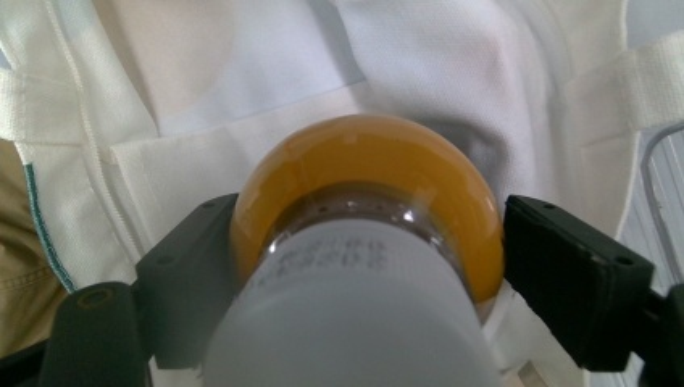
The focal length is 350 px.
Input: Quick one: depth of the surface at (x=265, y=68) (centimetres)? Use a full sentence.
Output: The surface at (x=265, y=68) is at a depth of 19.0 centimeters.
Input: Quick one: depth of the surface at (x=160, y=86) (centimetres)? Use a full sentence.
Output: The surface at (x=160, y=86) is at a depth of 19.5 centimeters.
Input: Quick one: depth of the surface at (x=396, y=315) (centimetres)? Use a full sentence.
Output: The surface at (x=396, y=315) is at a depth of 4.9 centimeters.
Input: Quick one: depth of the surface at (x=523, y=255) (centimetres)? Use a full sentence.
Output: The surface at (x=523, y=255) is at a depth of 8.7 centimeters.
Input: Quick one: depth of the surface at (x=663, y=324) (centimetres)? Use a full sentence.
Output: The surface at (x=663, y=324) is at a depth of 6.2 centimeters.
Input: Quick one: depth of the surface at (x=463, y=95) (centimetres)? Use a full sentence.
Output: The surface at (x=463, y=95) is at a depth of 12.0 centimeters.
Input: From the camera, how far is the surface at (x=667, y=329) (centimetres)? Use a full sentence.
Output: The distance between the lens and the surface at (x=667, y=329) is 6.1 centimeters.
